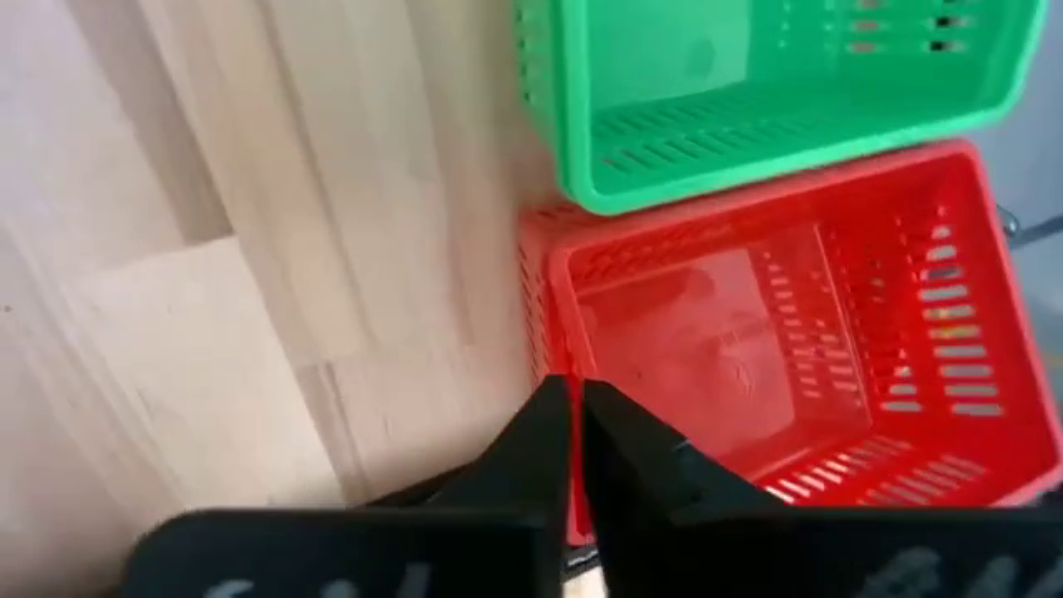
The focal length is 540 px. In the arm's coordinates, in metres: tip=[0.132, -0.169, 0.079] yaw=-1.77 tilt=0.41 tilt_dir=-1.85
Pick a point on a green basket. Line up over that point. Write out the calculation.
Green basket: at (700, 97)
Where the gripper would land: (456, 265)
Gap right in the image: about 0.088 m
Gap up in the image: about 0.054 m
Image right, in the arm's axes = (cos(yaw), sin(yaw)) = (cos(-1.77), sin(-1.77)) = (-0.198, -0.980)
Image up, in the arm's axes = (-sin(yaw), cos(yaw)) = (0.980, -0.198)
Move = gap right * image right + gap up * image up = 0.088 * (-0.198, -0.980) + 0.054 * (0.980, -0.198) = (0.035, -0.097) m
Goal = tip + move = (0.132, -0.169) + (0.035, -0.097) = (0.167, -0.266) m
Length of the move = sqrt(0.035^2 + (-0.097)^2) = 0.103 m
Already lined up (within 0.02 m)? 0.103 >= 0.02, so no
